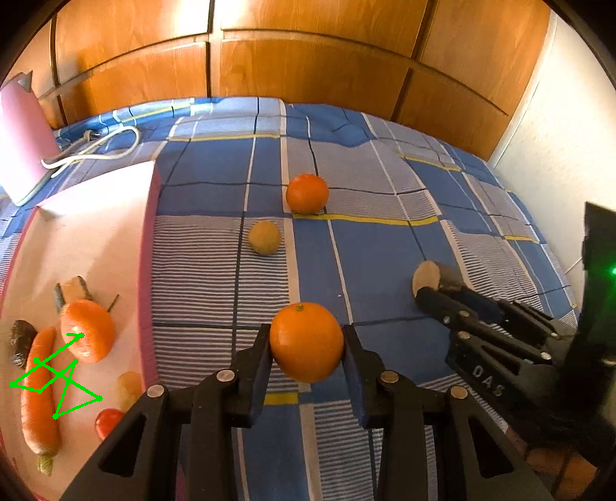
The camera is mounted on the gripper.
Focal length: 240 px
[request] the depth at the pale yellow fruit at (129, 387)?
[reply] ~3.5 inches
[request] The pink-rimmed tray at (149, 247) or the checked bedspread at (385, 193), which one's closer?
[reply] the pink-rimmed tray
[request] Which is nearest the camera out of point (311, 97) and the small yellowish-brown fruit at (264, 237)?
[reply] the small yellowish-brown fruit at (264, 237)
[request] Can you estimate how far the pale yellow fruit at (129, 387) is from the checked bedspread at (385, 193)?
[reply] ~11.8 inches
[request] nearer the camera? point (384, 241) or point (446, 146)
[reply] point (384, 241)
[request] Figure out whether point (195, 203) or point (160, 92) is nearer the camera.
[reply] point (195, 203)
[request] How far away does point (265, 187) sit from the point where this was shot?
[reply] ~9.2 inches
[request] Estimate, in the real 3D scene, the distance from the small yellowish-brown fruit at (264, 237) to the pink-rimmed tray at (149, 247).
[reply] ~3.7 inches
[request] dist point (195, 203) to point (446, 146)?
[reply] ~19.7 inches
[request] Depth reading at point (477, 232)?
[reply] ~10.3 inches
